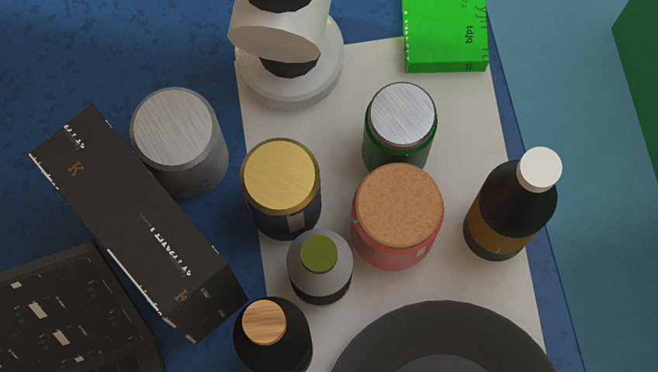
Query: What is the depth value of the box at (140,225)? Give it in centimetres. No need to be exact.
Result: about 81 centimetres
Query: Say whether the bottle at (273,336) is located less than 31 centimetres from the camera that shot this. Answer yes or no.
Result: no
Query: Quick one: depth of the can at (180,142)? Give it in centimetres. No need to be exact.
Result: about 92 centimetres
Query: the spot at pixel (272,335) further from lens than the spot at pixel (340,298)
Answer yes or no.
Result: no
